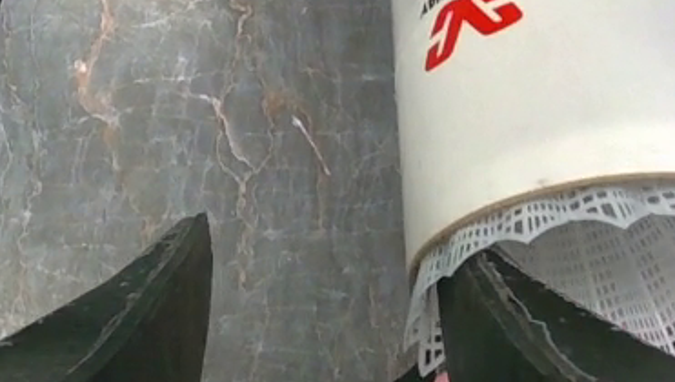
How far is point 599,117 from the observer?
4.58 inches

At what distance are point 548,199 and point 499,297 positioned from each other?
0.87 inches

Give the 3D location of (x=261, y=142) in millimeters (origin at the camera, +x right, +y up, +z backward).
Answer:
(-37, 24, -385)

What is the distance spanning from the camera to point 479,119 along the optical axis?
12.5cm

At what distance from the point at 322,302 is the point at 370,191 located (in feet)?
0.196

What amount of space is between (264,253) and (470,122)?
269mm

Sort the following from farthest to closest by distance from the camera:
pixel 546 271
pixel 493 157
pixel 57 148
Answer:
pixel 57 148 > pixel 546 271 > pixel 493 157

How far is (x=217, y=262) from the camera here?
381 mm

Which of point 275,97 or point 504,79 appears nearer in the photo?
point 504,79

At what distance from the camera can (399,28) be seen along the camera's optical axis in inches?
6.16

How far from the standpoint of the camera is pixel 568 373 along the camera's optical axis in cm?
7.7

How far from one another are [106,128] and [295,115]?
3.58 inches

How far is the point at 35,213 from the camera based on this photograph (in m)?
0.365

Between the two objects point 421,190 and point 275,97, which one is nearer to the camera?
point 421,190

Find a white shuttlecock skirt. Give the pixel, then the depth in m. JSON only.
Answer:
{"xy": [654, 266], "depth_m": 0.153}

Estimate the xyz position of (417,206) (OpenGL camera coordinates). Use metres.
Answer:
(0.013, -0.002, -0.133)

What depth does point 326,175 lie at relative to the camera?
0.392 metres

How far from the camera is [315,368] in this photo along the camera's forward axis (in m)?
0.391
